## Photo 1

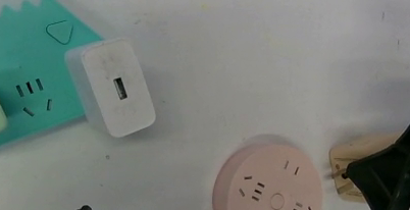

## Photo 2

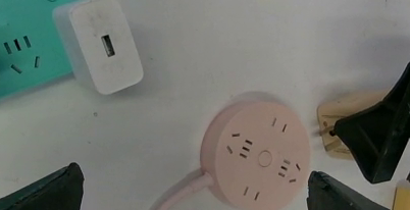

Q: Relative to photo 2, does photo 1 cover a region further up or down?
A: up
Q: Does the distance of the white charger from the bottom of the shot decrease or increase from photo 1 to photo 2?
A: increase
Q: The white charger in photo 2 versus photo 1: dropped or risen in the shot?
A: risen
